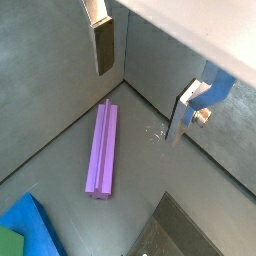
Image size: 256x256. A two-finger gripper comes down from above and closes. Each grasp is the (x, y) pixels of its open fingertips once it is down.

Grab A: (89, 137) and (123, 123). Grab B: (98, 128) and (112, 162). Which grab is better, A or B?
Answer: A

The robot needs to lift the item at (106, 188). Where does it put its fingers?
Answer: [[88, 147], [120, 149]]

